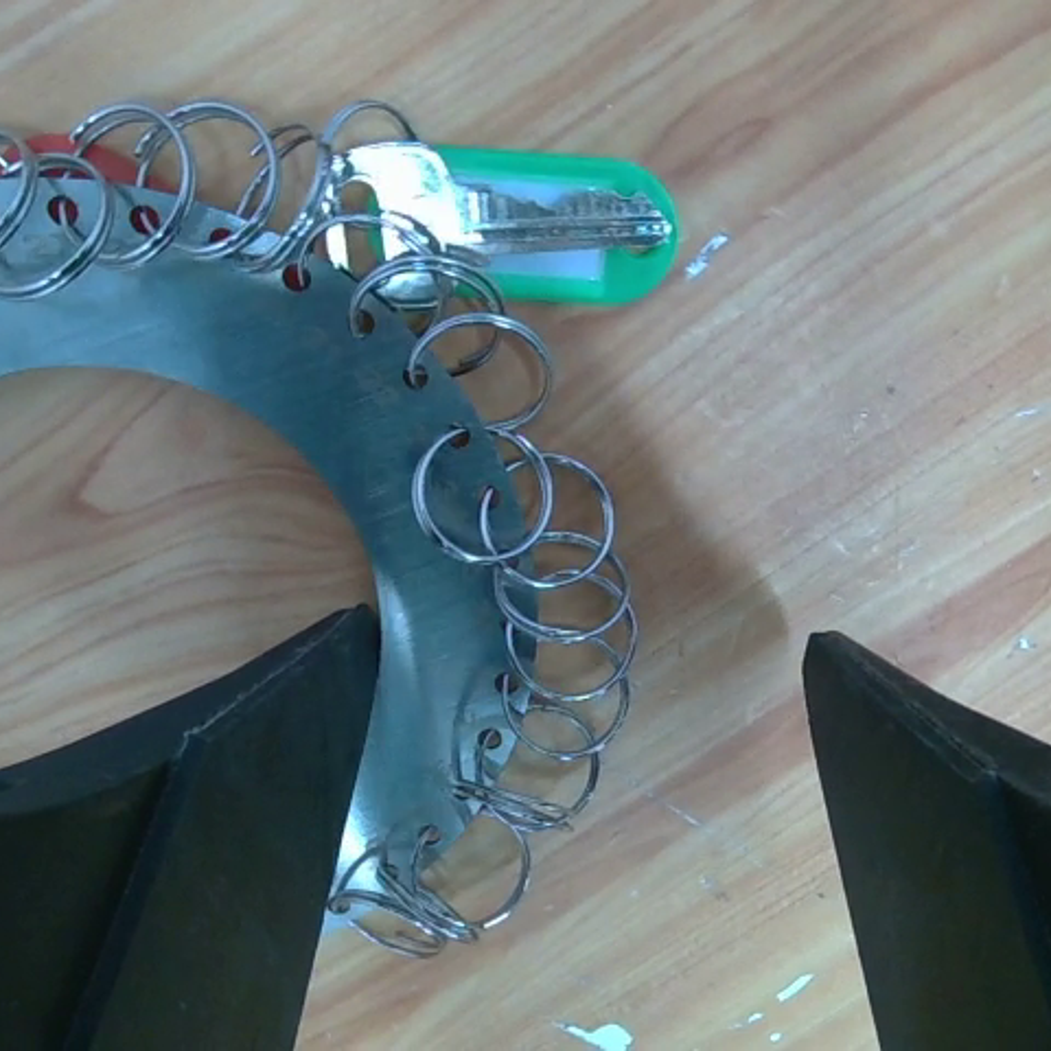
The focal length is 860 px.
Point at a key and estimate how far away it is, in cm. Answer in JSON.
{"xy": [561, 228], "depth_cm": 13.5}
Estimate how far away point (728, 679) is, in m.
0.162
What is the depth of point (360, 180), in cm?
13.1
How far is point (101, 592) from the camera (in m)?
0.144
